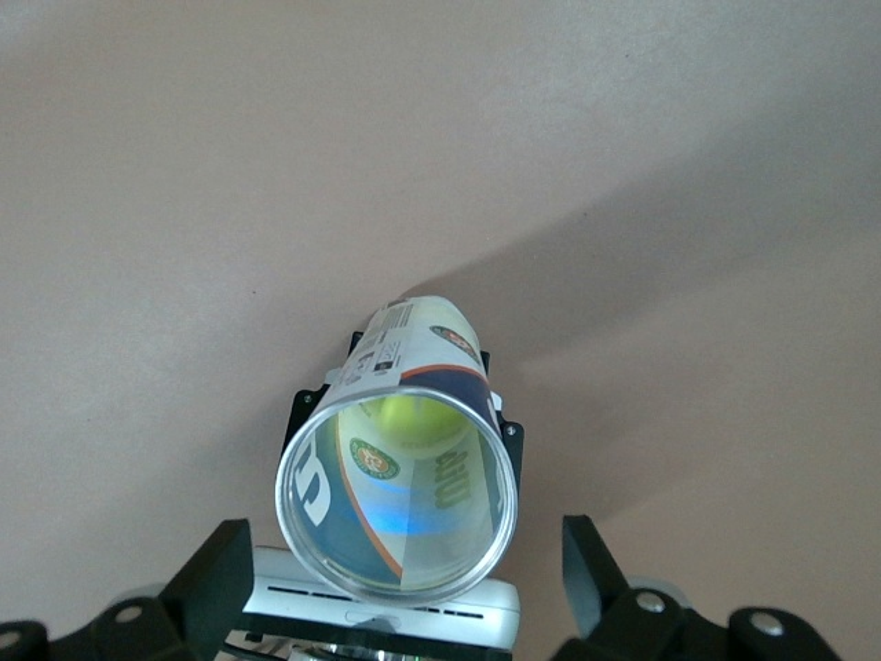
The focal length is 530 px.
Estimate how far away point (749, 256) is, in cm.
34.9
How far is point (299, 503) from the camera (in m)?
0.171
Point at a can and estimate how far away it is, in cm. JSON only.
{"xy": [395, 485], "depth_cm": 21.2}
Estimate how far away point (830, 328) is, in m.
0.359
